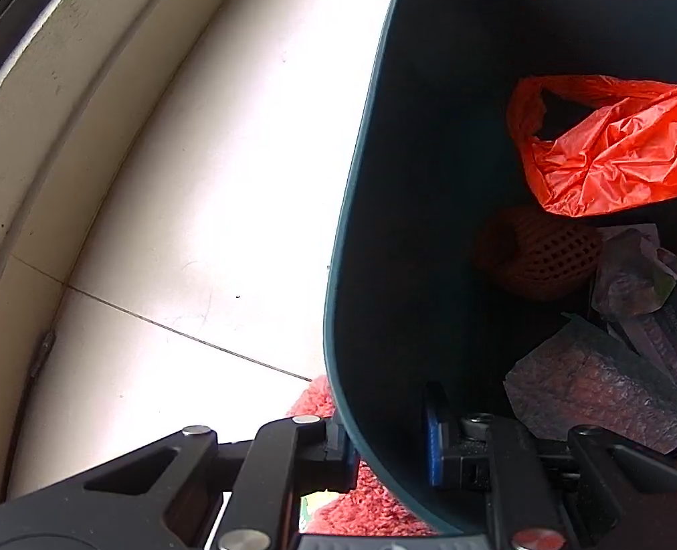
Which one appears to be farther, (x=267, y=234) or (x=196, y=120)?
(x=196, y=120)

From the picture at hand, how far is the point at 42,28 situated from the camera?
1.486 ft

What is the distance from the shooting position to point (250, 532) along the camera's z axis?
2.62 inches

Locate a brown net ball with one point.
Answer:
(537,258)

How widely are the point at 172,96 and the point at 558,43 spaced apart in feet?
1.795

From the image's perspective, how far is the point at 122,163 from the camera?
615 mm

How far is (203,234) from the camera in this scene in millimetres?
526

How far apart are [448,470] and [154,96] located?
67.1cm

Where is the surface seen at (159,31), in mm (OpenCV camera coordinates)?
(-255, -335, 608)

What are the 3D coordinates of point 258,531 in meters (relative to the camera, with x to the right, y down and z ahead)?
(-0.013, 0.037, 0.067)

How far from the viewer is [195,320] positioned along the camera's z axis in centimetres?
48.9

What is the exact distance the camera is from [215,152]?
1.855 feet

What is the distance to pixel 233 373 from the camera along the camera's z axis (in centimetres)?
45.4

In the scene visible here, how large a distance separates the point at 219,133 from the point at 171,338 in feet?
0.817

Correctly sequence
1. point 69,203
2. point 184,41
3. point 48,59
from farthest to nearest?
point 184,41, point 69,203, point 48,59

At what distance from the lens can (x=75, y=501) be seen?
0.230 ft

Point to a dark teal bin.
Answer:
(370, 205)

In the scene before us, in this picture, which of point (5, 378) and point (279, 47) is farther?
point (279, 47)

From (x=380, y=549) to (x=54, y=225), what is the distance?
59.9cm
